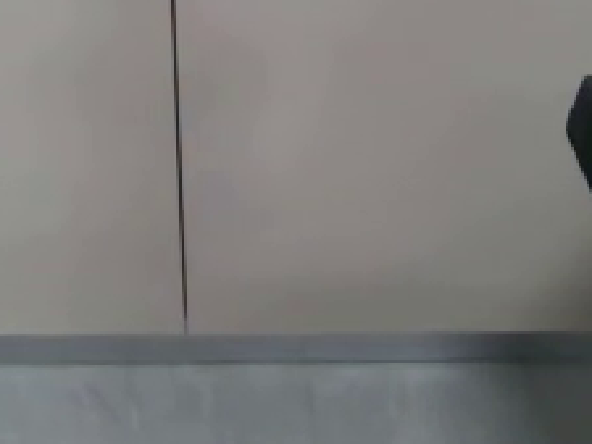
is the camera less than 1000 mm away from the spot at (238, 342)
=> yes
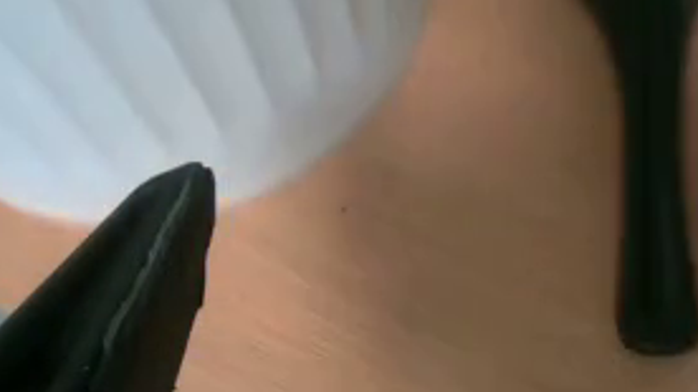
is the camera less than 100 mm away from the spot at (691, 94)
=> no
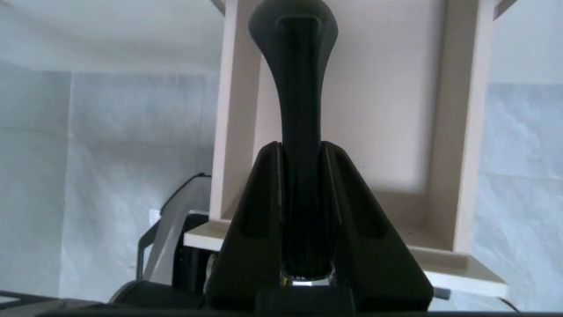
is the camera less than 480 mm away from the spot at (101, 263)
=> no
